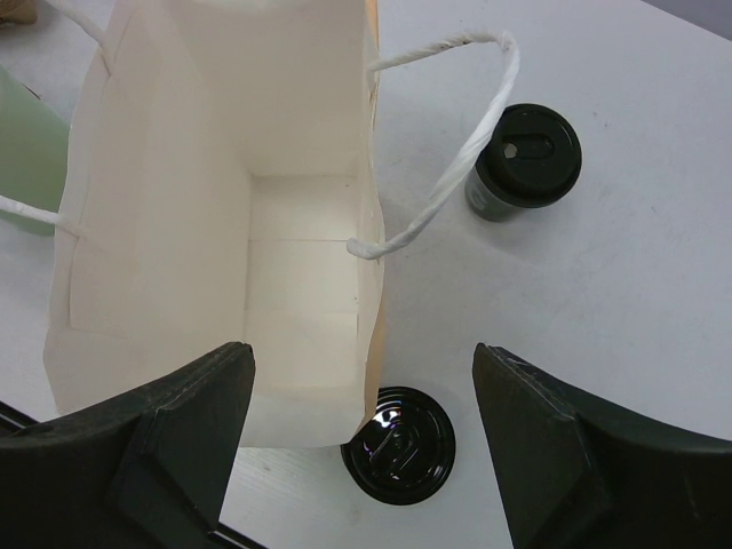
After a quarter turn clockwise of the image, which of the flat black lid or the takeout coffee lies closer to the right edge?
the takeout coffee

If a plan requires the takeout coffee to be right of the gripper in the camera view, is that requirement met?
yes

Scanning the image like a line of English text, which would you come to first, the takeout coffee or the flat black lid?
the flat black lid

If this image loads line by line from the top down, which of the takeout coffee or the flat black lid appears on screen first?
the takeout coffee

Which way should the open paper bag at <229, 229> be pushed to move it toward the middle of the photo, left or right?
right

